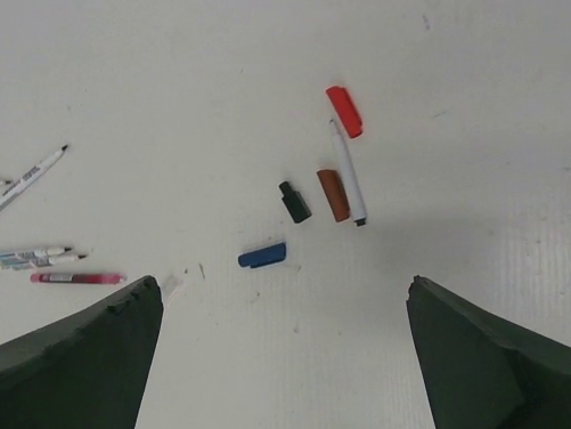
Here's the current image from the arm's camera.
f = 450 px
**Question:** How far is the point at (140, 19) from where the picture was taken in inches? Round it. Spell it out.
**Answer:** seventeen inches

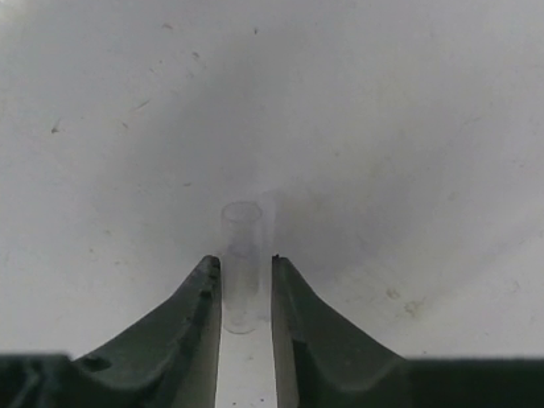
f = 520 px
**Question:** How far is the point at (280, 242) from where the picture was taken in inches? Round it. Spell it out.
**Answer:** six inches

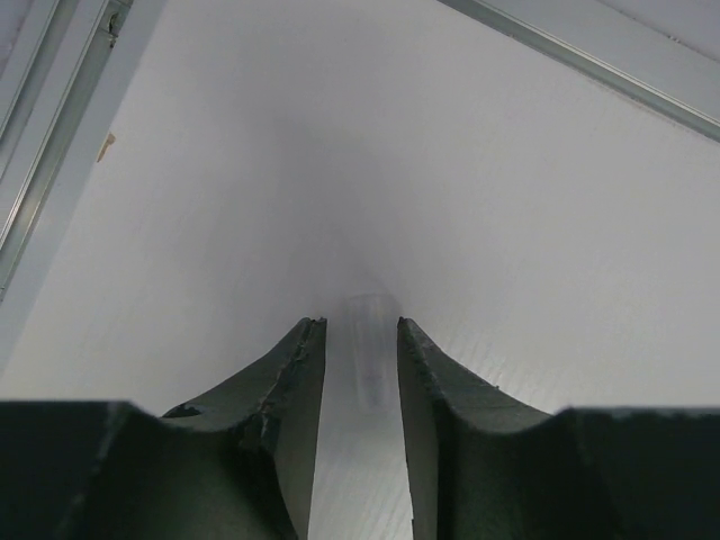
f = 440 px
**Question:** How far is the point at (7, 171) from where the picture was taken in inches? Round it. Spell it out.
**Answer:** six inches

